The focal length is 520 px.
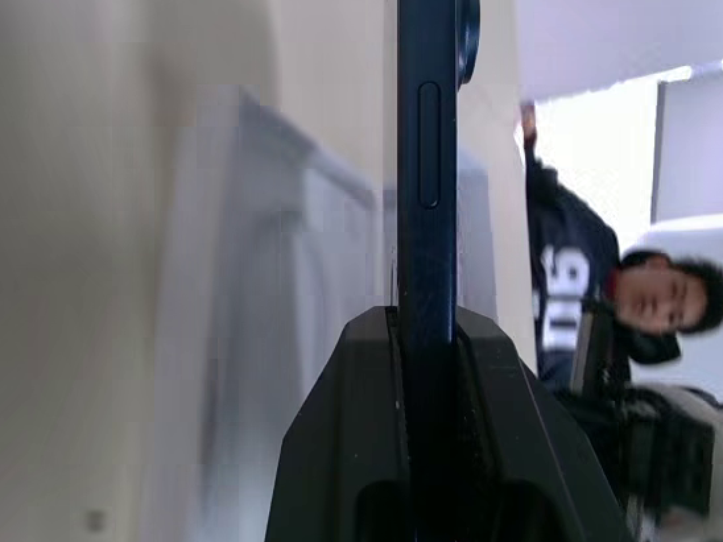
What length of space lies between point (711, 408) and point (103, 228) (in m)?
0.22

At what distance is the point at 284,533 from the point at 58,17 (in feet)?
0.41

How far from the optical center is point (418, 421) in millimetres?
74

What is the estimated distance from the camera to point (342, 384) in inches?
2.76

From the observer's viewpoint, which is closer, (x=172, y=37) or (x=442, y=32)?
(x=442, y=32)

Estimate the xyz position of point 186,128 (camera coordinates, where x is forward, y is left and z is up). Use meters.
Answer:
(0.154, 0.051, 0.042)

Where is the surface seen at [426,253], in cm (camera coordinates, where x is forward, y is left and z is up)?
(7.7, -1.0, 0.3)

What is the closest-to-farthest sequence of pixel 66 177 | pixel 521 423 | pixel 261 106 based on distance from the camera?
1. pixel 521 423
2. pixel 66 177
3. pixel 261 106

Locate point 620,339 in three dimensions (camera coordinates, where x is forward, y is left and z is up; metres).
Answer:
(0.231, -0.116, -0.031)

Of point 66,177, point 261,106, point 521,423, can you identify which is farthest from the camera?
point 261,106

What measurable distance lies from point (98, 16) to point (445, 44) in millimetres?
98

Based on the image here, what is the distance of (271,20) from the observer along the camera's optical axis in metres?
0.20

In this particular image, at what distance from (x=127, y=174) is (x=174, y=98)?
0.101 ft

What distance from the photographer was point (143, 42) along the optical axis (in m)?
0.14

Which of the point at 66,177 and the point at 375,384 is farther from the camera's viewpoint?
the point at 66,177

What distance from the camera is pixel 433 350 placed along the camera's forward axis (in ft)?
0.25

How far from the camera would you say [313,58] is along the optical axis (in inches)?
8.72

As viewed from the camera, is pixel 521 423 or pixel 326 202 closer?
pixel 521 423

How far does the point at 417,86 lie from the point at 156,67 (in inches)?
3.86

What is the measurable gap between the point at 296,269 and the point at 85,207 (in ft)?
0.28

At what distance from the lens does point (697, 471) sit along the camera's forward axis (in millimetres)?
188

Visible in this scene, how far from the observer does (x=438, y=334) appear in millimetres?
76

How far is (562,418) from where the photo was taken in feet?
0.21
